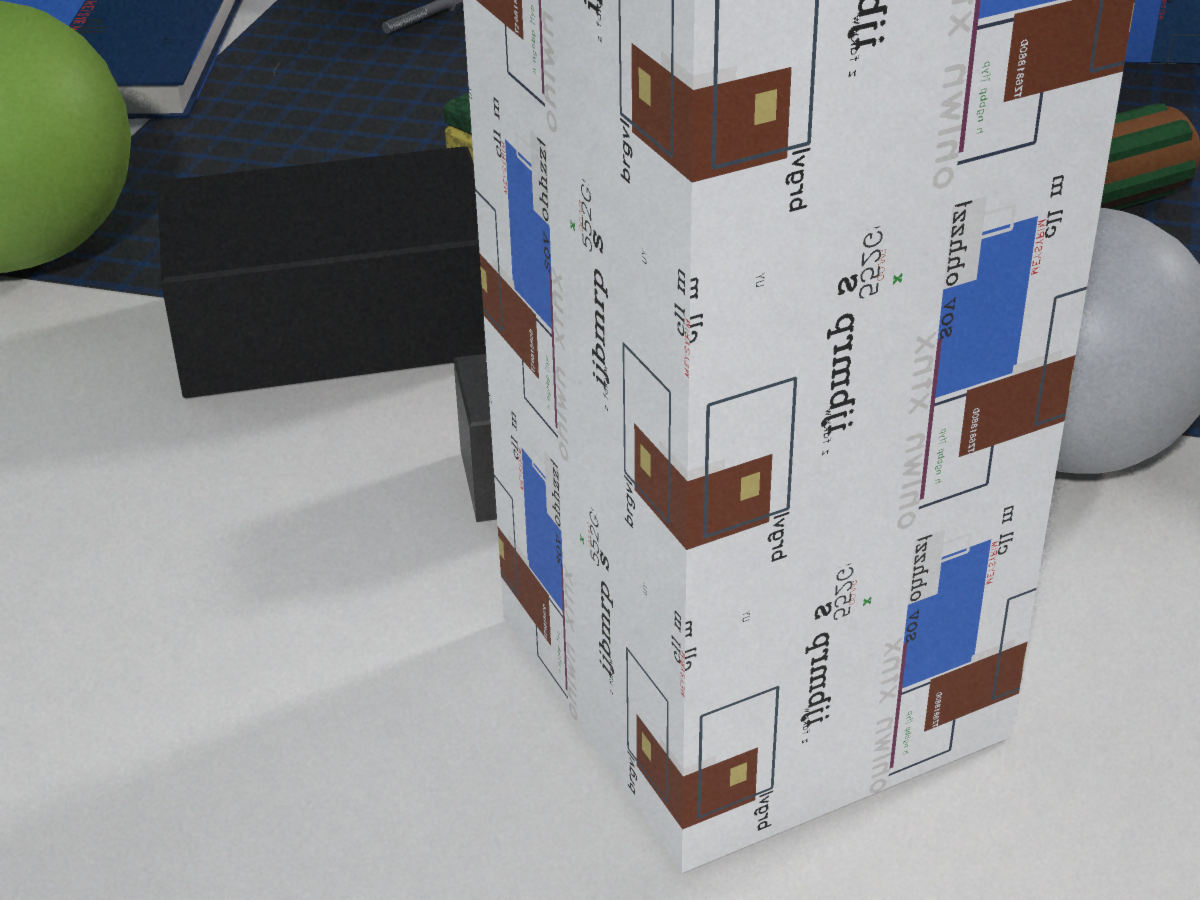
Estimate the camera's range to pixel 393,215. Give it in cm.
42.3 cm
Hey, which is nearer the camera, the block at pixel 321,270 or the bolt at pixel 420,14?
the block
Which of pixel 479,760 and pixel 983,137 is the camera farther from?
pixel 479,760
Find out if pixel 902,317 is farther than 10 cm from the camera
yes
